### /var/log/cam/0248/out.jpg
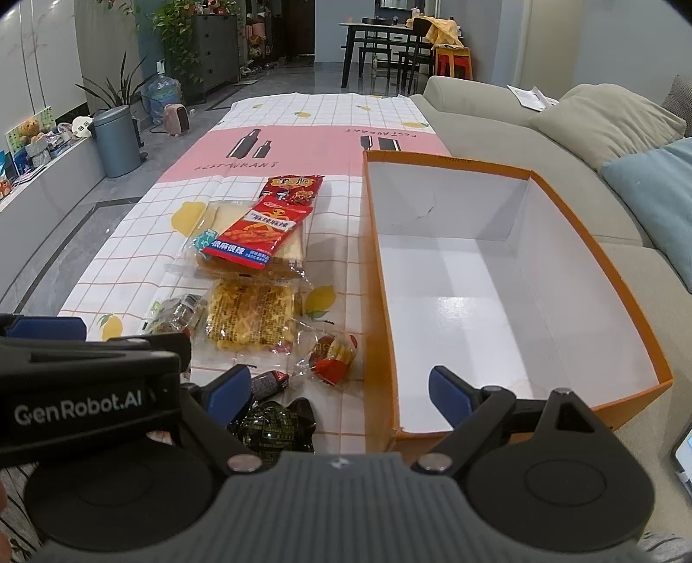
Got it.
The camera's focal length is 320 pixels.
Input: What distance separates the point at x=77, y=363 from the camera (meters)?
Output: 0.049
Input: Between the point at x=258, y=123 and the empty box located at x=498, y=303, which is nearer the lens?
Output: empty box located at x=498, y=303
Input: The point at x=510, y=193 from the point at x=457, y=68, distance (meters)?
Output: 2.738
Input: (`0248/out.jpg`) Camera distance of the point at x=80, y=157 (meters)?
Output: 1.254
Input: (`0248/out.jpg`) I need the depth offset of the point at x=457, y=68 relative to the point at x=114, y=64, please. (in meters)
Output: 0.757
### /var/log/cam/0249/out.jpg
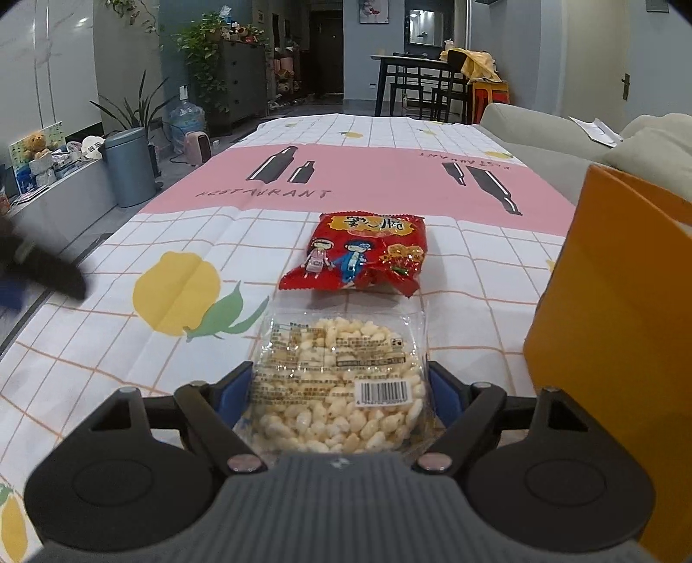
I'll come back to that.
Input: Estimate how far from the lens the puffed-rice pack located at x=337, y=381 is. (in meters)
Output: 0.120
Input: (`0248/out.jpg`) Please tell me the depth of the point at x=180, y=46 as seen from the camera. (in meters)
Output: 2.046
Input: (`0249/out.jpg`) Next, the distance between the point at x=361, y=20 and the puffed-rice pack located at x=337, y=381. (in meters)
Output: 5.191
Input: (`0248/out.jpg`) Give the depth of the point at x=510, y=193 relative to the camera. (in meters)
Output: 0.345
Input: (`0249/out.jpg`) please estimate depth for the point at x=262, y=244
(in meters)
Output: 0.264
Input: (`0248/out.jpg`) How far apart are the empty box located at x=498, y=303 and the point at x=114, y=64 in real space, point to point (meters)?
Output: 2.672
